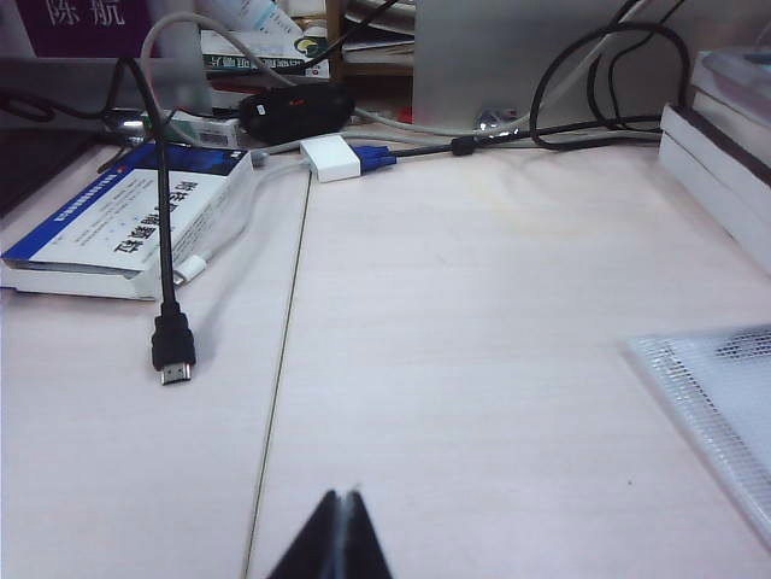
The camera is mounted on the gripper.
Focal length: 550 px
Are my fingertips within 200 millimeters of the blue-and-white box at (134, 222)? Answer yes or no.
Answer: no
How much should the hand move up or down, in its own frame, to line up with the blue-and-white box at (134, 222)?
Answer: 55 millimeters down
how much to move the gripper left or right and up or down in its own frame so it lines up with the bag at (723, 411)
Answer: 167 millimeters right, 102 millimeters down
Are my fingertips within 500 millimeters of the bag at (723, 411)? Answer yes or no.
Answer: yes
